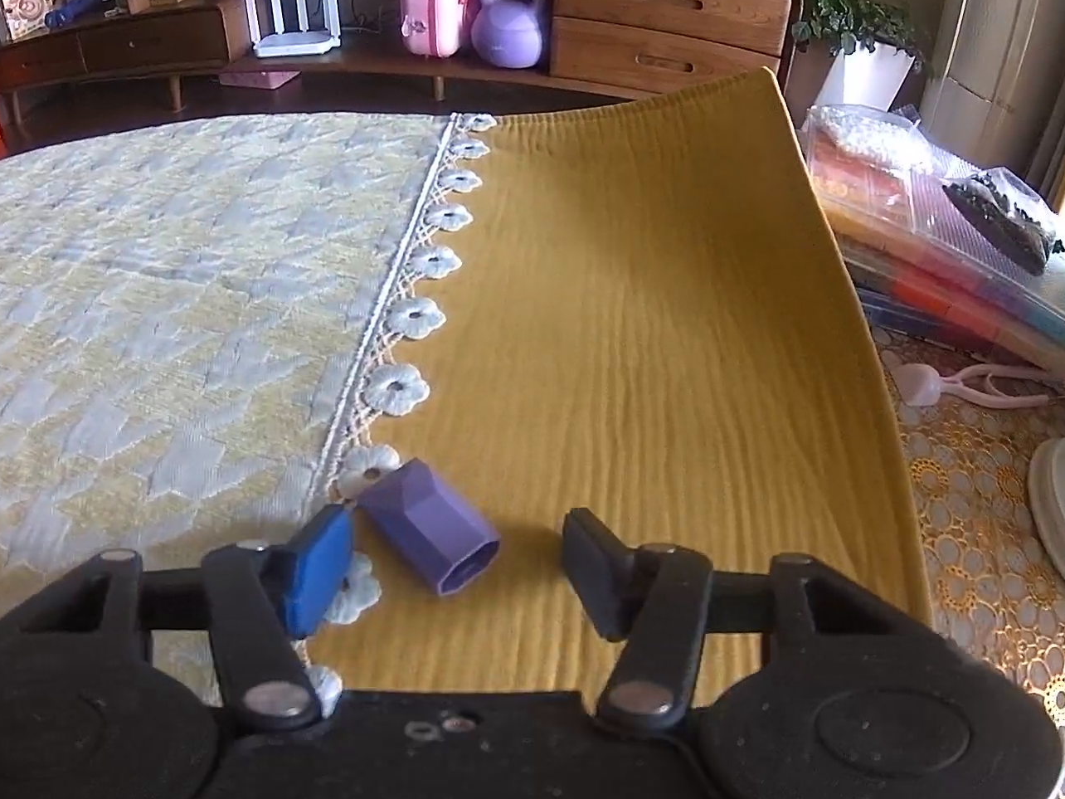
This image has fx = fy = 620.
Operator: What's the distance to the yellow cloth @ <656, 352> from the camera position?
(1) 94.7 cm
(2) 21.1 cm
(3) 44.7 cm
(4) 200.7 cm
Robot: 2
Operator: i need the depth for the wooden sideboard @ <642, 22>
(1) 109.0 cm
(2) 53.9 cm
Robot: 1
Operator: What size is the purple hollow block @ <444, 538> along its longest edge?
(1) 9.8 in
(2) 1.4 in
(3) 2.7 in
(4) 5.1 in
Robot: 2
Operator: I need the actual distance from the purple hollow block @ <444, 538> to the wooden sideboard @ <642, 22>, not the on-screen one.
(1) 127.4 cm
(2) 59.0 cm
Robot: 1
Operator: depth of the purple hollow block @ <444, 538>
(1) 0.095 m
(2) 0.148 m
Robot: 2
